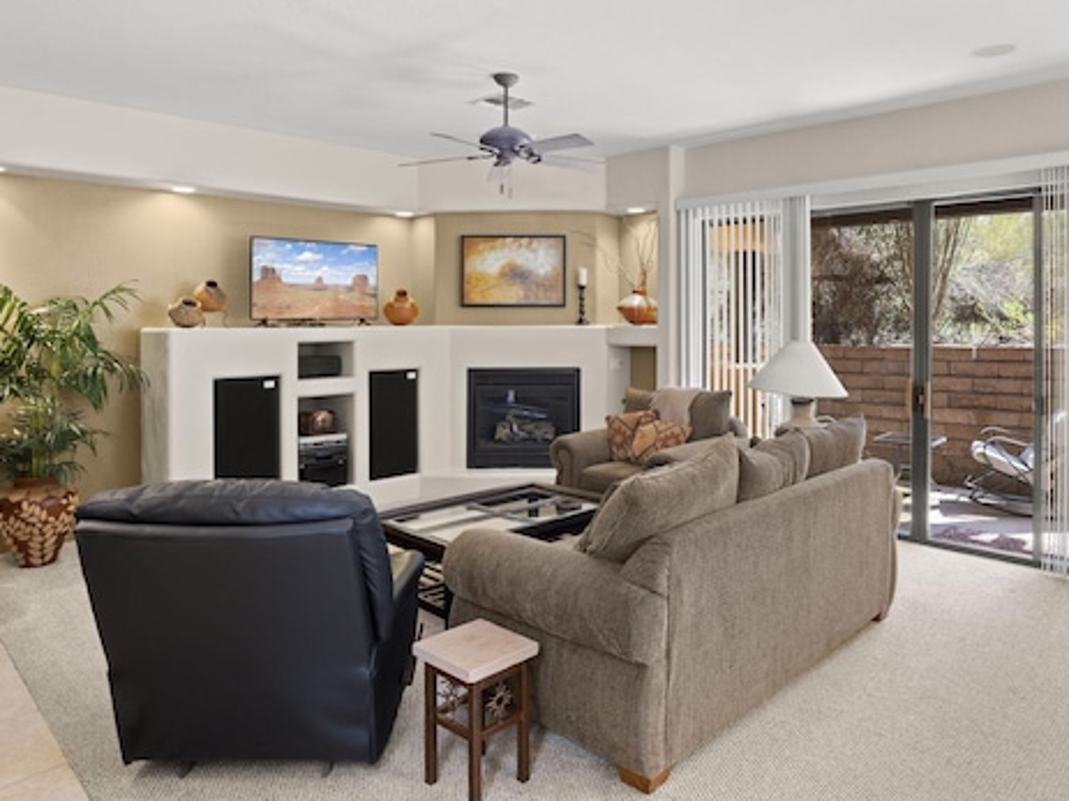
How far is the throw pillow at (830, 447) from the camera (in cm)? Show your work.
Endpoints: (863, 418), (809, 477)
Physical size ≈ 33.6 cm
Size in pixels = √((863 − 809)² + (477 − 418)²) = 80 px
Focal length ≈ 790 px
Distance = focal length × physical size / size in pixels = 790 × 33.6 / 80 = 331.8 cm
